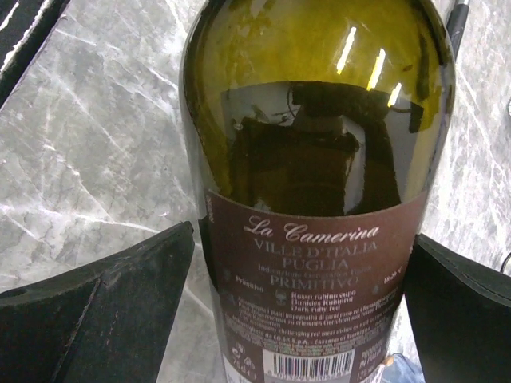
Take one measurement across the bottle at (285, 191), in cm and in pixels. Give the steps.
True size: about 6.1 cm
Endpoints: (195, 191), (426, 191)
Size in pixels = 426 - 195 = 231 px
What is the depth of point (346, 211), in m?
0.078
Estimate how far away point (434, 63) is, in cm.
8.1
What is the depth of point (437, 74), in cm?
8.2
